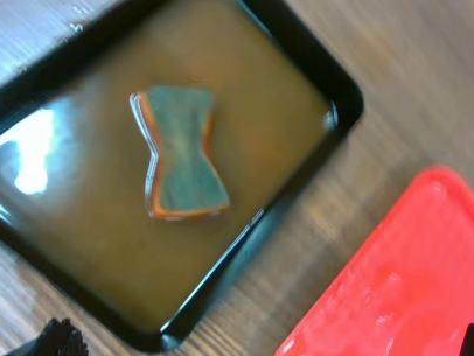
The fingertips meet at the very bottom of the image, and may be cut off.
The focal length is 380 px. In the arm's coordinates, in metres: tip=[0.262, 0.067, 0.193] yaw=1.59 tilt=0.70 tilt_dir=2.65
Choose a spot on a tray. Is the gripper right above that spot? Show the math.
Tray: pixel (148, 302)
Going straight down, the gripper lands at: (165, 290)
Offset right in the picture ≈ -0.011 m
Offset up in the picture ≈ -0.009 m
Picture right, in the arm's axes = (cos(yaw), sin(yaw)) = (cos(1.59), sin(1.59)) = (-0.019, 1.000)
Picture up, in the arm's axes = (-sin(yaw), cos(yaw)) = (-1.000, -0.019)
Move = offset right * picture right + offset up * picture up = -0.011 * (-0.019, 1.000) + (-0.009) * (-1.000, -0.019) = (0.009, -0.011) m
New position = tip + move = (0.262, 0.067) + (0.009, -0.011) = (0.271, 0.056) m
Distance to move = sqrt(0.009^2 + (-0.011)^2) = 0.014 m
Lined up (within 0.02 m)? 0.014 < 0.02, so yes
